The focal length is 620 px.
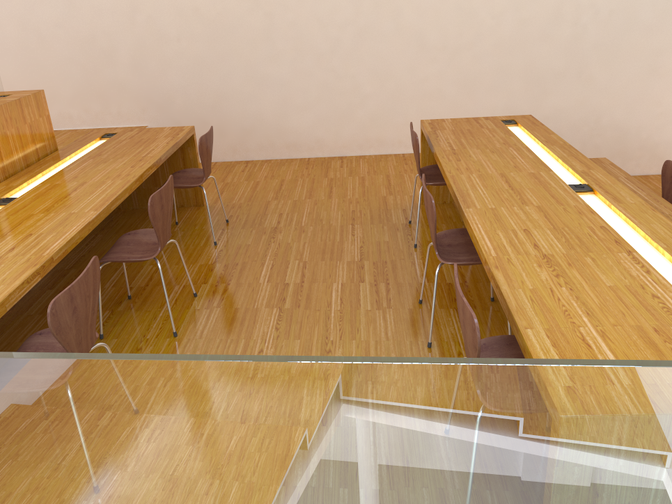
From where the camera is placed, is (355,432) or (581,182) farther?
(581,182)

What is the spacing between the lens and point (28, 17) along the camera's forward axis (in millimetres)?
5432

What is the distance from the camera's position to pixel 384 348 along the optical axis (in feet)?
9.06

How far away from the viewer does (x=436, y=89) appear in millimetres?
5580

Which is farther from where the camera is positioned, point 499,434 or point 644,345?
point 644,345

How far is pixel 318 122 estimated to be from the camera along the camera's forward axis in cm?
573

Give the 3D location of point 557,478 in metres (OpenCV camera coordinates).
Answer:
(0.50, 0.51, 1.38)

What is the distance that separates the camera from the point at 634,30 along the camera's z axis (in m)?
5.34

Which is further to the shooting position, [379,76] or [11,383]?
[379,76]

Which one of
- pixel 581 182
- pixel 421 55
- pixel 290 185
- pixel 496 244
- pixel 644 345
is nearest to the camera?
pixel 644 345

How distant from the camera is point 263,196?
4850 mm

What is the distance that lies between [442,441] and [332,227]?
2.86 m

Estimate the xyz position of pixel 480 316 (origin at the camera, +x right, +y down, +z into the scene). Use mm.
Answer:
(699, 311, 2973)

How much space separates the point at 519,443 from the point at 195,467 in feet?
2.48

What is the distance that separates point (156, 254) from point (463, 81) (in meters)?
3.67

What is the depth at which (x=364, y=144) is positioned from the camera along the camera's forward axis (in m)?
5.80

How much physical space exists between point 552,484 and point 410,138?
4664 mm

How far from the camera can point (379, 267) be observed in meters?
3.54

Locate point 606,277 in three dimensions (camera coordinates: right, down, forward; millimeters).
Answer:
(864, 81, 1965)

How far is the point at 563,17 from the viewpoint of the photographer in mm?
5309

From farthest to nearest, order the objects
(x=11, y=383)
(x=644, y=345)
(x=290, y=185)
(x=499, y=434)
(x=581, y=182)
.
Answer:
1. (x=290, y=185)
2. (x=581, y=182)
3. (x=644, y=345)
4. (x=11, y=383)
5. (x=499, y=434)

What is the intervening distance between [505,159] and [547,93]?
8.77 feet

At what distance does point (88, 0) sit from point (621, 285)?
513 centimetres
